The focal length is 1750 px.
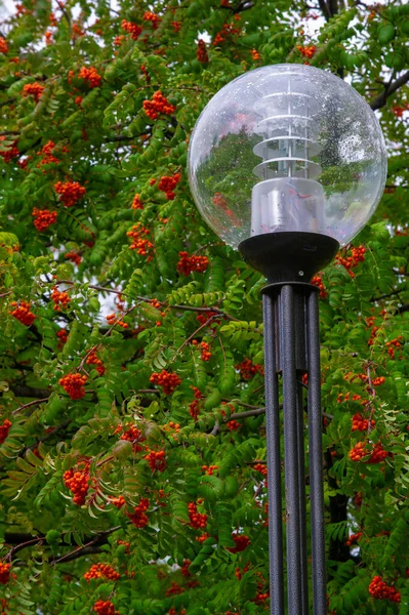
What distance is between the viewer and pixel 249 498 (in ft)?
27.2

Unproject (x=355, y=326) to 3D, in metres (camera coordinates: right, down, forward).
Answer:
(0.70, 0.09, 8.15)

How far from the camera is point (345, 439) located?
744cm

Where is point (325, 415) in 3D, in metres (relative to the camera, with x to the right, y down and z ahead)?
(0.55, 0.49, 7.94)

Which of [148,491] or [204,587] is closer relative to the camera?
[148,491]

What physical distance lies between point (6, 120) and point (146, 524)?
4.92m

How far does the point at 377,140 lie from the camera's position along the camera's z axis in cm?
470

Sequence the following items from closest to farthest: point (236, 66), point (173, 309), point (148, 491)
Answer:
point (148, 491)
point (173, 309)
point (236, 66)

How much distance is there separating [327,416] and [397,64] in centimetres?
311

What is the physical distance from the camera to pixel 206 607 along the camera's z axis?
8.44 meters

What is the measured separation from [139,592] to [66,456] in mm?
1993

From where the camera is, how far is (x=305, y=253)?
14.1 ft

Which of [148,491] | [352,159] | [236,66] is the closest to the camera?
[352,159]

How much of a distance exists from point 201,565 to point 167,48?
402 cm

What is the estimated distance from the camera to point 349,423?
7.15m

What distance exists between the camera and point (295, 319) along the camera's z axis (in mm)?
4234

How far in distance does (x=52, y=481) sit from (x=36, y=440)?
9.41ft

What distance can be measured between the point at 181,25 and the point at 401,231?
2264mm

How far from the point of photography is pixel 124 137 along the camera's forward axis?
37.1 feet

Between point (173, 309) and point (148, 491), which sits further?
point (173, 309)

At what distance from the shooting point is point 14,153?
10.9 m

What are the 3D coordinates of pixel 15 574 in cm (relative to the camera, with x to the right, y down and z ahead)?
(-85, 121, 792)

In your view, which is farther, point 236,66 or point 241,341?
point 236,66
